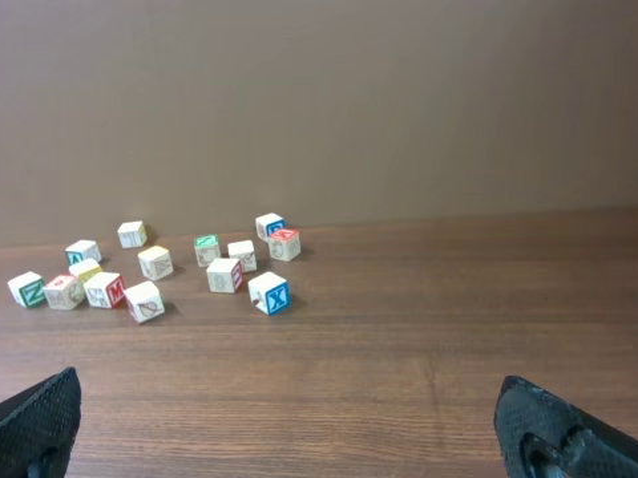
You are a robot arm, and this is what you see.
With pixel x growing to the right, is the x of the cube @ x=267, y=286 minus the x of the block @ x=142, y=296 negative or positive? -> positive
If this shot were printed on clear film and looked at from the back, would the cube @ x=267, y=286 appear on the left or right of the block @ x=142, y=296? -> left
